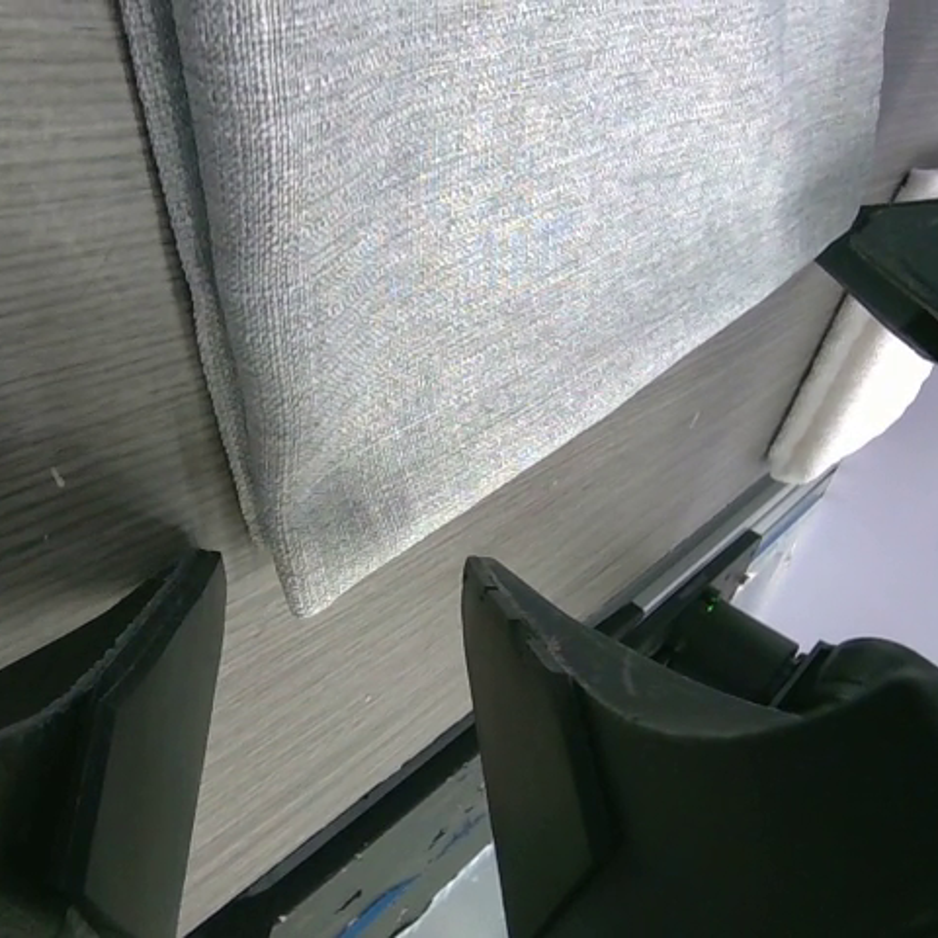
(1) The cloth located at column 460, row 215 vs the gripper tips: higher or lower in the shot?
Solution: higher
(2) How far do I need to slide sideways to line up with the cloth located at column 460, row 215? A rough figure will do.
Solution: right by 24 millimeters
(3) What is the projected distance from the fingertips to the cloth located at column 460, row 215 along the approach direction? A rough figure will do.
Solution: 51 millimeters
